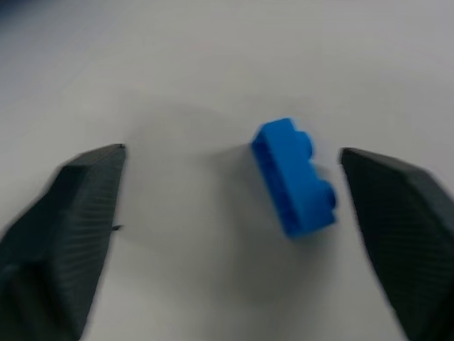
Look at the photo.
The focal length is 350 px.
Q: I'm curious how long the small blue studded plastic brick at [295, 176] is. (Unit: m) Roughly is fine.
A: 0.03m
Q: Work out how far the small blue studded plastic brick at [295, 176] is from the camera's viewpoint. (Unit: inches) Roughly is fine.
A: 4in
